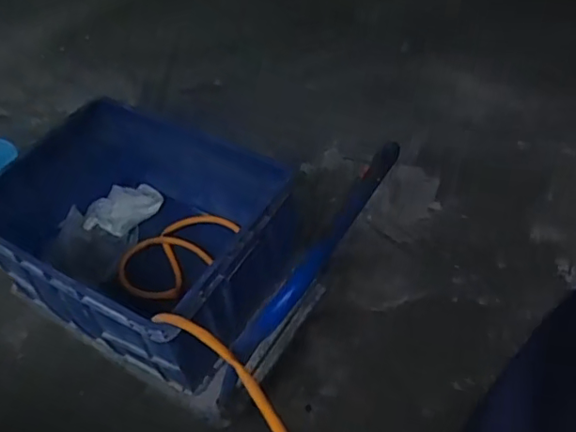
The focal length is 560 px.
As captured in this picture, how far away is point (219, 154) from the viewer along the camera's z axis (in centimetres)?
160.0

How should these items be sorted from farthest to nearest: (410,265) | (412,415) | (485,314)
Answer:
(410,265), (485,314), (412,415)

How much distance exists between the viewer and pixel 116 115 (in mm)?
1691

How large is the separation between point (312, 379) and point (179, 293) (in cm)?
45.0

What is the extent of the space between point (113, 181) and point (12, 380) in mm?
698

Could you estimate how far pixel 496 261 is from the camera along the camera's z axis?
5.928 ft

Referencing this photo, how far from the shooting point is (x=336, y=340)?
166.5 cm

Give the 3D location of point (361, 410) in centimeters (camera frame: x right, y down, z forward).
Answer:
(20.0, 53.2, 151.4)

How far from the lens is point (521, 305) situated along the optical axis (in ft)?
5.739

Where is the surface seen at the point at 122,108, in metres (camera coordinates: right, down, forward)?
(-0.498, -0.324, 1.674)

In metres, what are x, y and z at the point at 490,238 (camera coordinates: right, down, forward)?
(0.679, 0.074, 1.862)

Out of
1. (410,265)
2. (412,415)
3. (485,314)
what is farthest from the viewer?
(410,265)

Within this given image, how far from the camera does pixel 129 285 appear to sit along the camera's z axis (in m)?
1.627

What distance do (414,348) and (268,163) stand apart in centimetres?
70.1

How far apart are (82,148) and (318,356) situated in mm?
965

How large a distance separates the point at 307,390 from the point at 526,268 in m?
0.836

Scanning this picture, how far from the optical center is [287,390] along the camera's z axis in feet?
5.117

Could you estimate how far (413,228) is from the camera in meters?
1.913

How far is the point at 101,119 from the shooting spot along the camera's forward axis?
5.638ft

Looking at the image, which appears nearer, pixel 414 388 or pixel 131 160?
pixel 414 388

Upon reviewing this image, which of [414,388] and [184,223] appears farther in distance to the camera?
[184,223]

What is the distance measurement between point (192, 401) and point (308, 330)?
1.349ft

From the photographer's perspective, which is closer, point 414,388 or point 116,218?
point 414,388
